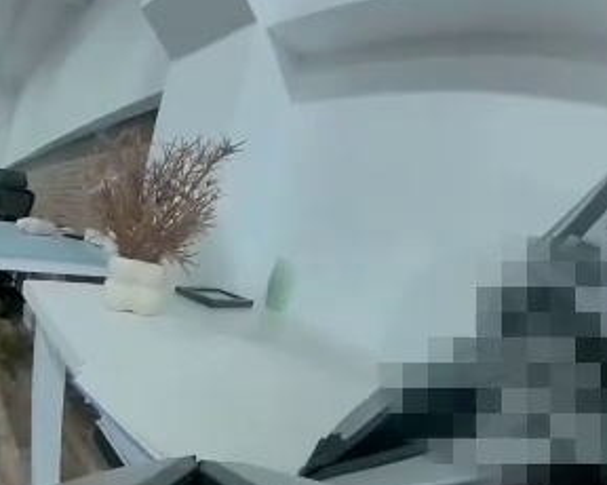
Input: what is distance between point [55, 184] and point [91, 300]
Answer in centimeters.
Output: 254.2 cm
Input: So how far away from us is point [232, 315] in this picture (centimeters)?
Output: 58.5 cm
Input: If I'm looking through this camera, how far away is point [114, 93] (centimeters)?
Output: 137.0 cm
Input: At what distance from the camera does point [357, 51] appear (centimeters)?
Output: 83.4 cm
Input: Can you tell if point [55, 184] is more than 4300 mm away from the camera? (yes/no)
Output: no
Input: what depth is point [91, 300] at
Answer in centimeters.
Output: 39.4 cm
